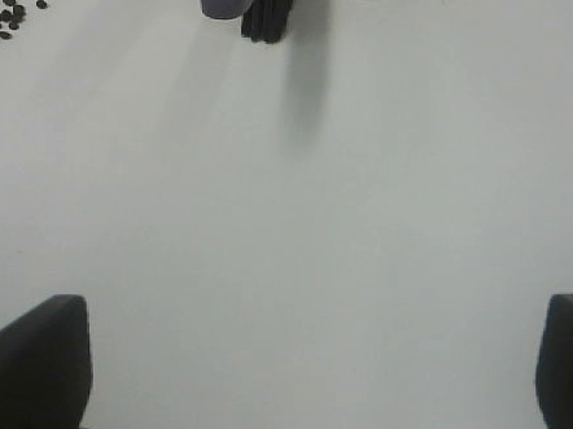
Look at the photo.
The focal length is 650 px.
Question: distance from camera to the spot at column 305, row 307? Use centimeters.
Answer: approximately 38.4cm

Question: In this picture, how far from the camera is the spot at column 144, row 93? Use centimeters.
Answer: approximately 48.9cm

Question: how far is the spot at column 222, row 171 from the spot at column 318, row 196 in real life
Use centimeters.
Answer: approximately 6.9cm

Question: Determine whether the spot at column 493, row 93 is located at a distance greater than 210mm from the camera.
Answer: yes

